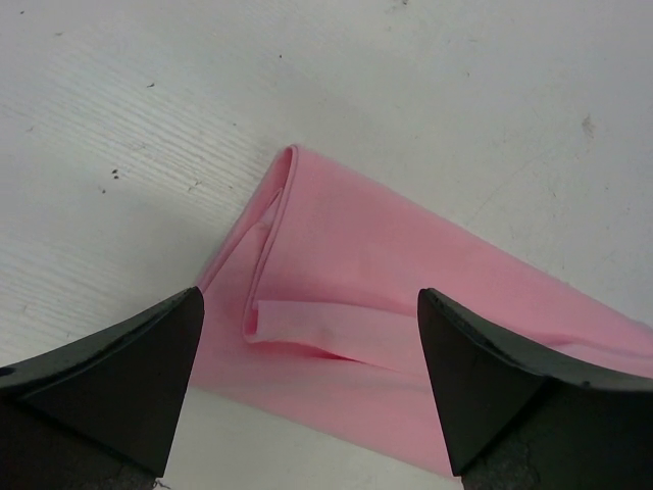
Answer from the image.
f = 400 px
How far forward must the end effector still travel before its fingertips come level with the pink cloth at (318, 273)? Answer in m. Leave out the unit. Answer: 0.072
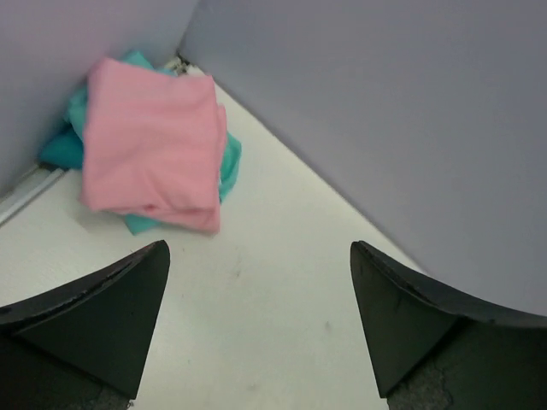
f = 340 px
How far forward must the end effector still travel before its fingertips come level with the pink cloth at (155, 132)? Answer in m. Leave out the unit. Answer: 0.255
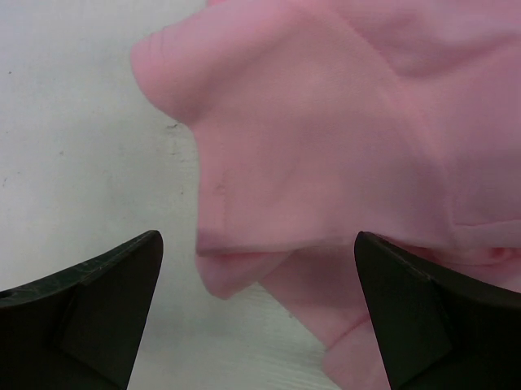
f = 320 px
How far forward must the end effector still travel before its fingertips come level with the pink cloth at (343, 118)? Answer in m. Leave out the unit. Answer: 0.034
